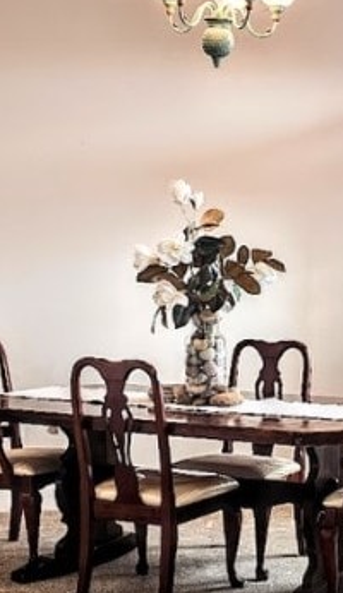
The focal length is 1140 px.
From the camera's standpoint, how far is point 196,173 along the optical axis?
5.75 meters

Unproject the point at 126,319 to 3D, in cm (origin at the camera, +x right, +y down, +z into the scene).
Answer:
(-23, 11, 580)

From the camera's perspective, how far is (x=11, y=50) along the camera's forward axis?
5.64 metres

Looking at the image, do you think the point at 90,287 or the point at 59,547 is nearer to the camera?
the point at 59,547

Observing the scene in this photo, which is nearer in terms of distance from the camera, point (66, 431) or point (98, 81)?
point (66, 431)

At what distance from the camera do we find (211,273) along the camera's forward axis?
4409 mm

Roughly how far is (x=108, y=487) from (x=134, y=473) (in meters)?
0.17

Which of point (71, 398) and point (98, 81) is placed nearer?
point (71, 398)

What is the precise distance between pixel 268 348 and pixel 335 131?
1.29 metres

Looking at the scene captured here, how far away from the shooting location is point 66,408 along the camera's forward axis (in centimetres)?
463

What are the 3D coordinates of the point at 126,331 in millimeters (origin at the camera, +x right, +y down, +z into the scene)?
(-227, 174, 5803)

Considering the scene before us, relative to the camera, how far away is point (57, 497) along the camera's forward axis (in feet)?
16.1

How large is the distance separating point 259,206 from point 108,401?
1902mm

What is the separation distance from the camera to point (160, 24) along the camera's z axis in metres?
5.65

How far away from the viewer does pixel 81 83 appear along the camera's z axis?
18.6ft

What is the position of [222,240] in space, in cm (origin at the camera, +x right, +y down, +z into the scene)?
(20, -22, 444)

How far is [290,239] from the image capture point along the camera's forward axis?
5.79 metres

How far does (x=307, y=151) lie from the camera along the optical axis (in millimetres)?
5740

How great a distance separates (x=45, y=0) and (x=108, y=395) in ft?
7.73

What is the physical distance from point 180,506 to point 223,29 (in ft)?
6.01

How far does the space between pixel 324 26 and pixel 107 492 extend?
268 cm
